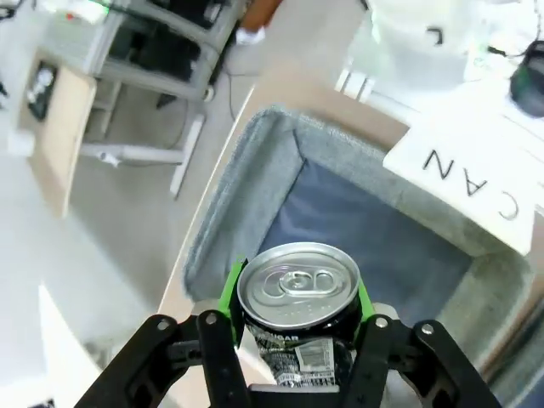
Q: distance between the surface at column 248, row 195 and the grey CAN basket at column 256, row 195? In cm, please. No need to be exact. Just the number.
1
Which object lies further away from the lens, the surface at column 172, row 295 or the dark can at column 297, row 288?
surface at column 172, row 295
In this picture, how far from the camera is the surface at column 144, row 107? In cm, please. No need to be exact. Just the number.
178
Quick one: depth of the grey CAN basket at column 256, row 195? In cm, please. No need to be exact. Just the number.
35
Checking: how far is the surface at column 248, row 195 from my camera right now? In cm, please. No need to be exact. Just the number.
34
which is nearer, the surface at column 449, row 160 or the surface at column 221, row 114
surface at column 449, row 160
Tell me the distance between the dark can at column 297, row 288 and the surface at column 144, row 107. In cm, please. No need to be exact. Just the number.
196
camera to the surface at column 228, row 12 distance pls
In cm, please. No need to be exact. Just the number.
130
